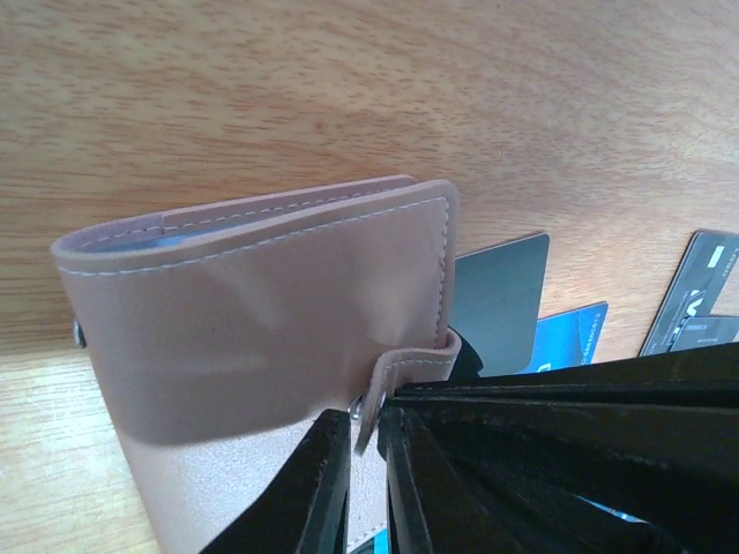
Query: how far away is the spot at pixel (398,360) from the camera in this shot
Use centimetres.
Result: Roughly 10.6 centimetres.
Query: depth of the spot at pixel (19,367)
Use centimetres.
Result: The camera is 8.4 centimetres from the spot at pixel (19,367).
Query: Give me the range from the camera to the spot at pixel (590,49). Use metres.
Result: Approximately 0.124 metres.
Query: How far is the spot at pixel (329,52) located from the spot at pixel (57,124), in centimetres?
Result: I'd say 5.0 centimetres.
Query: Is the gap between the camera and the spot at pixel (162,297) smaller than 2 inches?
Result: No
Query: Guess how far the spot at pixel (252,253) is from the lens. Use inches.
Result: Somewhere near 3.1 inches.
